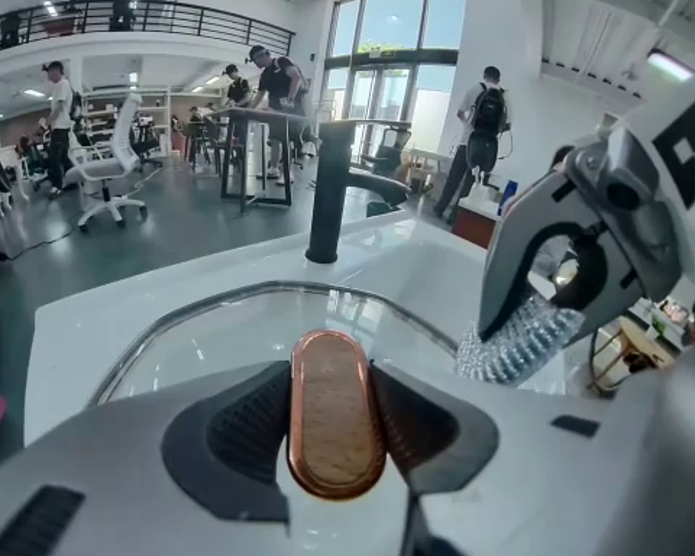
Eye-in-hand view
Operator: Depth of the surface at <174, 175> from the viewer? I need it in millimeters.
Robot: about 2136 millimeters
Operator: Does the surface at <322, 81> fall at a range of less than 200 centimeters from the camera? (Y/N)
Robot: N
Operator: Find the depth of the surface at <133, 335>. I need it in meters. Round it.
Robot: about 0.14 meters
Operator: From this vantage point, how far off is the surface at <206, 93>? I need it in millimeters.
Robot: about 3036 millimeters
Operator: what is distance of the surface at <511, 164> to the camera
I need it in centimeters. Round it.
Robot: about 246 centimeters
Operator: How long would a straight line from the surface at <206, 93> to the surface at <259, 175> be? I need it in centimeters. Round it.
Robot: about 366 centimeters
